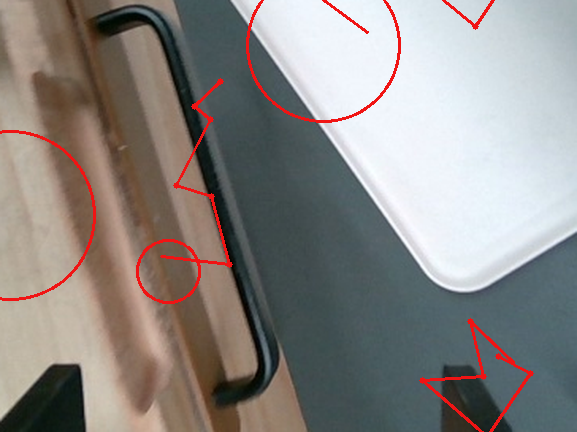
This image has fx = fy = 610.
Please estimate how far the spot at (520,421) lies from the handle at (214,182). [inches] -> 14.8in
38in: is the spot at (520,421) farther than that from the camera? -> No
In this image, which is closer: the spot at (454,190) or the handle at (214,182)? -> The handle at (214,182)
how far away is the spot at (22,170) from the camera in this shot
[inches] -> 12.7in
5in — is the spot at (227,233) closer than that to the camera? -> No
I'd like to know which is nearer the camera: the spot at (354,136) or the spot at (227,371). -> The spot at (227,371)
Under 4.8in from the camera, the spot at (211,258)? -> No
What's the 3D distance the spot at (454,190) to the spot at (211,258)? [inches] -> 10.3in
